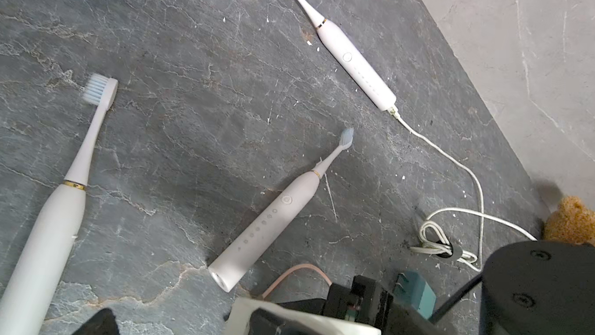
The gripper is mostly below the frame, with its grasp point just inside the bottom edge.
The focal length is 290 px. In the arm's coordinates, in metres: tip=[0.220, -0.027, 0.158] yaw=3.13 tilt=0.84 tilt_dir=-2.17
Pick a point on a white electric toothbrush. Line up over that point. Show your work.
White electric toothbrush: pixel (255, 239)
Spot straight below the gripper: (150, 271)
Gap right in the image ≈ 0.078 m
Gap up in the image ≈ 0.020 m
Image right, in the arm's axes = (cos(yaw), sin(yaw)) = (cos(3.13), sin(3.13)) = (-1.000, 0.012)
Image up, in the arm's axes = (-sin(yaw), cos(yaw)) = (-0.012, -1.000)
Move = gap right × image right + gap up × image up = 0.078 × (-1.000, 0.012) + 0.020 × (-0.012, -1.000) = (-0.078, -0.019) m
New position = tip + move = (0.220, -0.027) + (-0.078, -0.019) = (0.142, -0.046) m
Distance to move = √((-0.078)² + (-0.019)²) = 0.080 m
Lined up already (within 0.02 m)? 0.080 ≥ 0.02, so no
